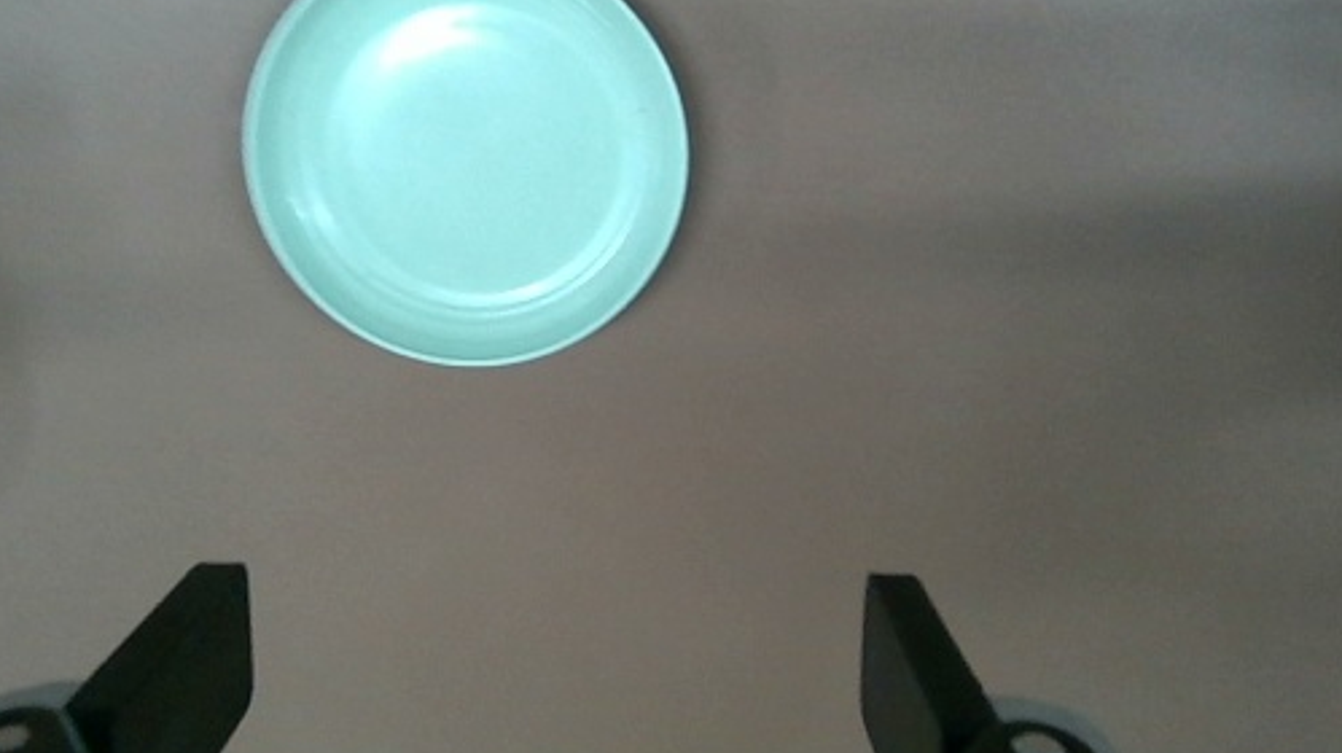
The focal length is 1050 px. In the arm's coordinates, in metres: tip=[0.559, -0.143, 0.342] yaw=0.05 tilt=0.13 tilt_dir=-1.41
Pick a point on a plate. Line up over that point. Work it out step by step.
Plate: pixel (469, 130)
Where the gripper would land: (591, 214)
Gap right in the picture ~ -0.057 m
Gap up in the picture ~ 0.041 m
Picture right, in the arm's axes = (cos(yaw), sin(yaw)) = (cos(0.05), sin(0.05)) = (0.999, 0.050)
Picture up, in the arm's axes = (-sin(yaw), cos(yaw)) = (-0.050, 0.999)
Move = gap right * picture right + gap up * picture up = -0.057 * (0.999, 0.050) + 0.041 * (-0.050, 0.999) = (-0.059, 0.038) m
New position = tip + move = (0.559, -0.143) + (-0.059, 0.038) = (0.500, -0.105) m
Length of the move = sqrt((-0.059)**2 + 0.038**2) = 0.070 m
Lined up before the move (within 0.02 m)? 0.070 >= 0.02, so no
